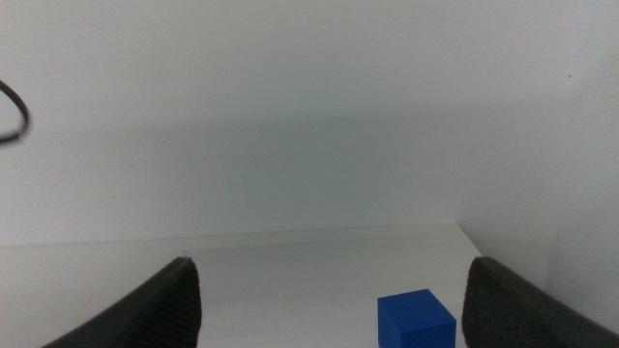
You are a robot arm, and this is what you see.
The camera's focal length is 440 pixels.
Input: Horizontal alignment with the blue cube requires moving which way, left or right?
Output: Right.
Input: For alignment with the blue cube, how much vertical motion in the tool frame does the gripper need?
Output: 6.1 inches down.
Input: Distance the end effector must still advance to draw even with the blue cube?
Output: ~7.2 inches.
